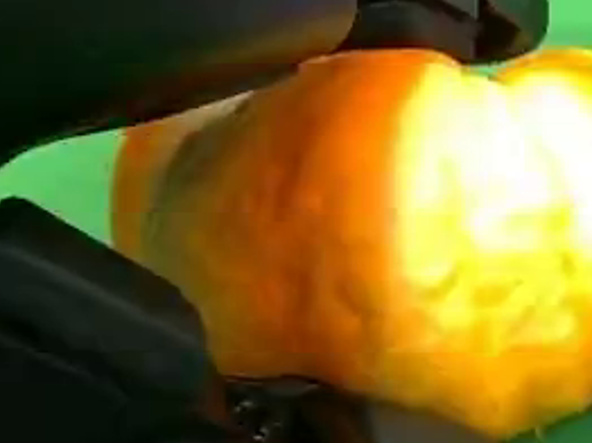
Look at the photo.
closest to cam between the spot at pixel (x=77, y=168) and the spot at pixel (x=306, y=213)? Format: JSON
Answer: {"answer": "spot at pixel (x=306, y=213)"}
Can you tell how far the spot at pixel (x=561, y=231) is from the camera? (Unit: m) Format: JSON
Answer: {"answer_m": 0.108}
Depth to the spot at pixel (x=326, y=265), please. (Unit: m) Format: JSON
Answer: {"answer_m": 0.107}
